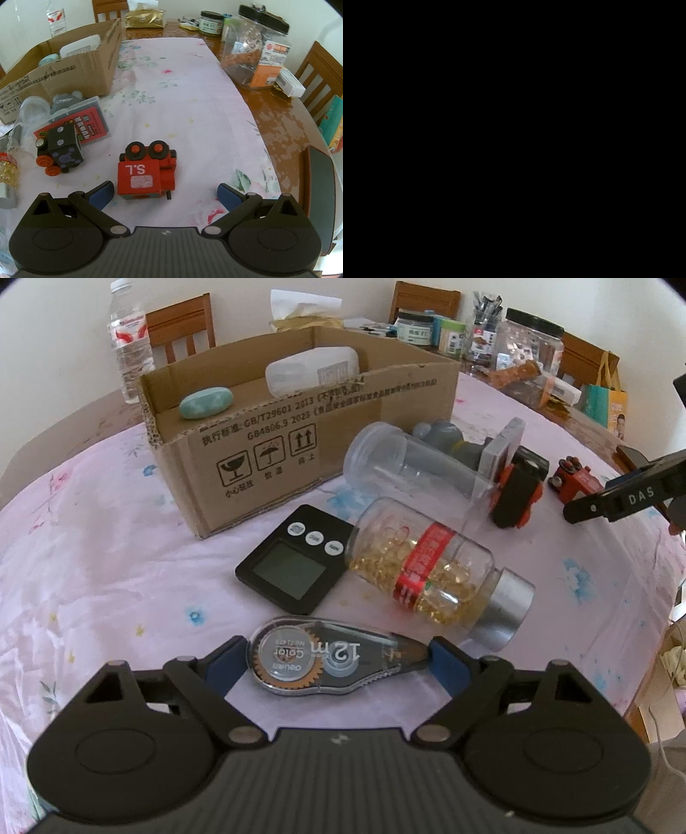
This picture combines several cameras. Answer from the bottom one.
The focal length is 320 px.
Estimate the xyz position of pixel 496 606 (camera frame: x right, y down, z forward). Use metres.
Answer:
(0.069, 0.018, 0.127)

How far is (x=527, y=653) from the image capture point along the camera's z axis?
149 millimetres

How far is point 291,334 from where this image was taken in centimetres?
34.1

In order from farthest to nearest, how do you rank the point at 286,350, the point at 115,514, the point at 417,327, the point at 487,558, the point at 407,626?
the point at 417,327, the point at 286,350, the point at 115,514, the point at 407,626, the point at 487,558

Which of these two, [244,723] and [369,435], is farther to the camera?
[369,435]

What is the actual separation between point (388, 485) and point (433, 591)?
0.257ft

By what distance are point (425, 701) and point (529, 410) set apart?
1.399 feet

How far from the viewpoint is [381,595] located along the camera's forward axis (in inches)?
6.83

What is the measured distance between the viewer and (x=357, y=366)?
0.979 ft

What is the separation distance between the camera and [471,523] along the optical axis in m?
0.181

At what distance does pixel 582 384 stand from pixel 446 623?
1107mm

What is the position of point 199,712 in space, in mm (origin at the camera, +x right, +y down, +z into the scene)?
(-33, 35, 65)

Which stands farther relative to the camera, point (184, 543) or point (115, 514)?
point (115, 514)

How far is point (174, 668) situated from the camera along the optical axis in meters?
0.084

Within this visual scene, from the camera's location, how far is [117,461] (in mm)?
265

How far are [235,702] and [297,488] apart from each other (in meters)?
0.146

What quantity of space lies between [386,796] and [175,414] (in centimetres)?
39.0

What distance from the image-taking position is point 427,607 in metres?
0.146

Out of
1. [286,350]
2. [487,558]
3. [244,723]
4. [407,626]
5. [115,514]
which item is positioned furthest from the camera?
[286,350]

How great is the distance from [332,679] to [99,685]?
9.4 cm

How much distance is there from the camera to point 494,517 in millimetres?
201

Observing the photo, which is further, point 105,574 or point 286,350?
point 286,350

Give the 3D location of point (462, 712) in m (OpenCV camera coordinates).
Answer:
(0.029, 0.035, 0.066)
